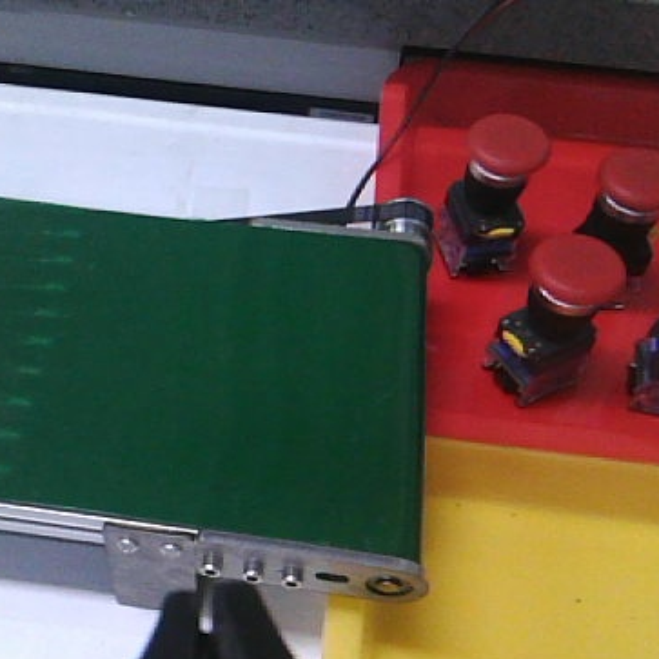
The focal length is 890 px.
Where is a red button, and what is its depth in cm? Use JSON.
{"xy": [509, 146], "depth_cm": 40.4}
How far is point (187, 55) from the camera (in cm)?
53.2
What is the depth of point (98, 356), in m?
0.349
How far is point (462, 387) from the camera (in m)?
0.423
